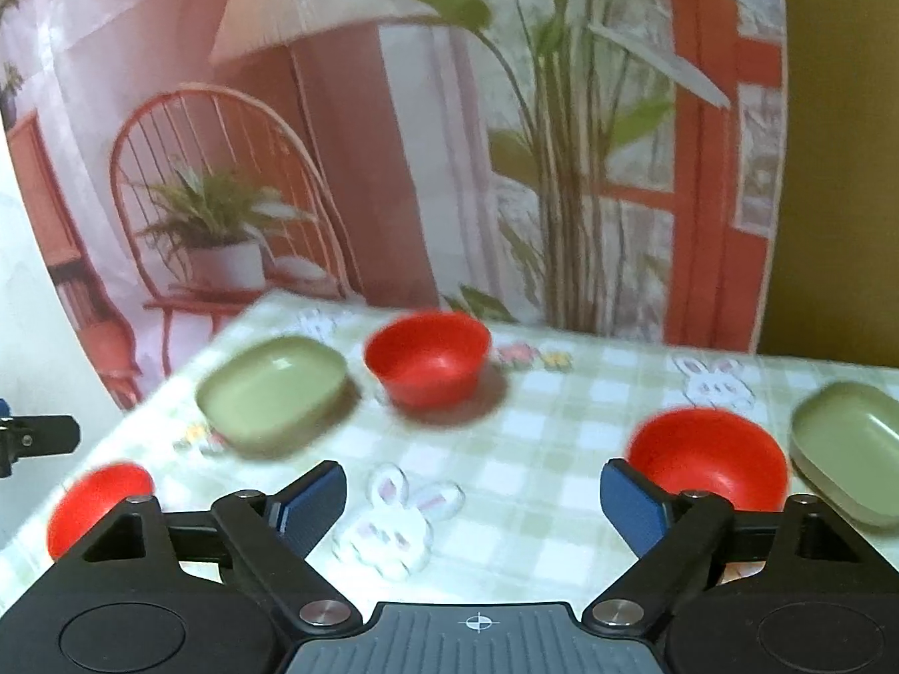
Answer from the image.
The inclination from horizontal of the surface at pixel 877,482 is 1 deg.
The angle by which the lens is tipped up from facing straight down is 57 deg.
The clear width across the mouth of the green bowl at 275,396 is 14.5 centimetres.
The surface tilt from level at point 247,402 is 3 deg.
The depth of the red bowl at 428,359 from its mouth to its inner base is 4.7 centimetres.
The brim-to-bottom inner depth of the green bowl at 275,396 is 2.4 centimetres.
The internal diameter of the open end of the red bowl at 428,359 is 10.7 centimetres.
